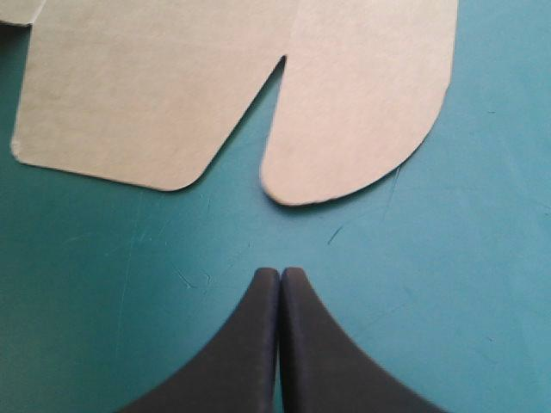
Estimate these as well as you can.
1. What's the distance to the spot at (139, 19) from the camera position, in centimetres? Answer in a sentence.
The spot at (139, 19) is at a depth of 27.2 cm.
2. How far is the spot at (178, 23) from me, looking through this camera, in centimetres? Answer in a sentence.
The distance from the camera to the spot at (178, 23) is 27.1 cm.
3. Give me the depth of the spot at (116, 169). I need it in centimetres. Answer in a sentence.
The spot at (116, 169) is at a depth of 24.6 cm.
4. From where this photo was taken, how far away is the spot at (61, 212), in centimetres? Answer in a sentence.
From the viewpoint of this photo, the spot at (61, 212) is 24.2 cm away.
5. Check if the spot at (476, 387) is closer to camera than the spot at (232, 64).
yes
